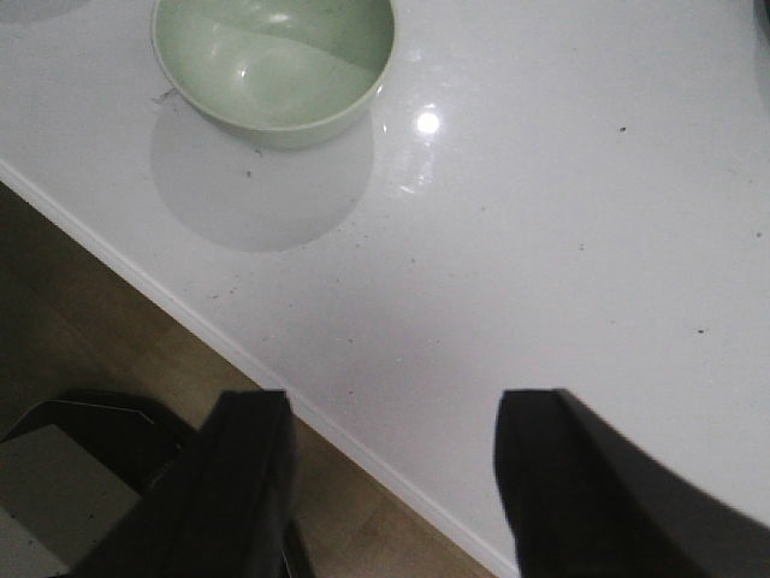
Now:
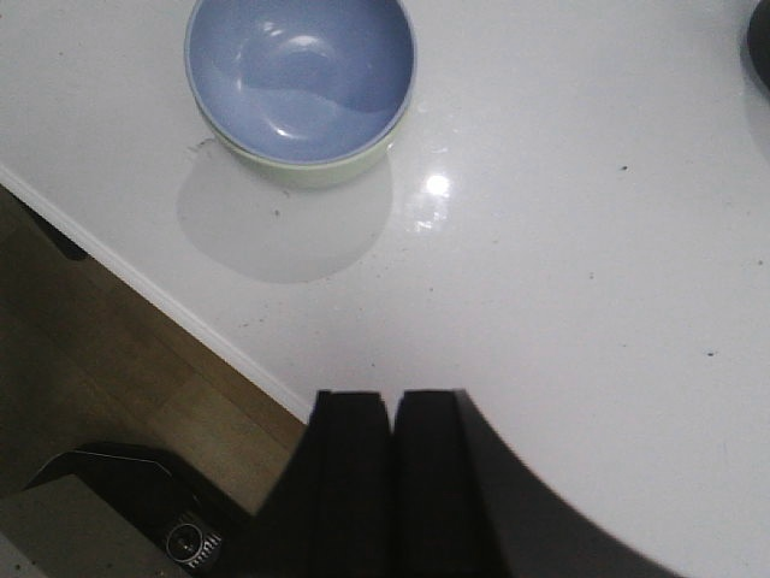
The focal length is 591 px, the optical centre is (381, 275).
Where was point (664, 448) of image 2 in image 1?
[648, 428]
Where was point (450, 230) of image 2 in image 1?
[435, 196]
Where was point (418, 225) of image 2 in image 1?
[401, 190]
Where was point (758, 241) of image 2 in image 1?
[758, 211]
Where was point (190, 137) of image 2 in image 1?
[153, 87]
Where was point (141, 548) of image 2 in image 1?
[124, 497]
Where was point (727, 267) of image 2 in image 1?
[724, 239]
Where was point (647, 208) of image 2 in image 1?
[645, 174]
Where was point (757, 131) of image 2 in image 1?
[765, 91]
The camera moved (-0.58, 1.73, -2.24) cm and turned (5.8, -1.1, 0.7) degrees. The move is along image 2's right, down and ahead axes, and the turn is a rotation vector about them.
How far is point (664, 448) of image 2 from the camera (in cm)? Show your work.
Same point in image 1: (648, 428)
Lens distortion: small
With the camera's turn undone = (648, 428) rotated by (-5.8, 1.1, -0.7) degrees = (673, 492)
Parallax in y = 492 − 448 = 44 px
Pixels from centre = 492 − 275 = 217 px
Depth = (focal length × move down − pixels from centre × move ahead) / parallax = (591 × 1.73 − 217 × (-2.24)) / 44 = (1022.43 − (-486.08)) / 44 = 1508.51 / 44 = 34.3 cm
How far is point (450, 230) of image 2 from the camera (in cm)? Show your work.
Same point in image 1: (435, 196)
Lens distortion: small
With the camera's turn undone = (435, 196) rotated by (-5.8, 1.1, -0.7) degrees = (445, 255)
Parallax in y = 255 − 230 = 25 px
Pixels from centre = 255 − 275 = -20 px
Depth = (focal length × move down − pixels from centre × move ahead) / parallax = (591 × 1.73 − (-20) × (-2.24)) / 25 = (1022.43 − 44.8) / 25 = 977.63 / 25 = 39.1 cm
